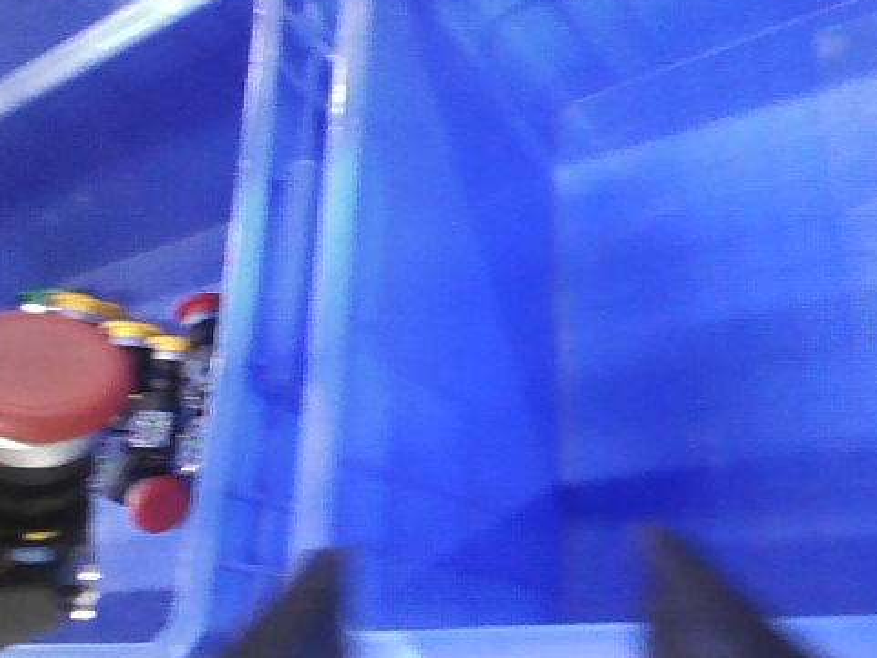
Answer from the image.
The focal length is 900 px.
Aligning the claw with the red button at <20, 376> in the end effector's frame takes 96 millimetres left and 3 millimetres up.
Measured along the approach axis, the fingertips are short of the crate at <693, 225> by 337 millimetres.
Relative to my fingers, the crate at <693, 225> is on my right.
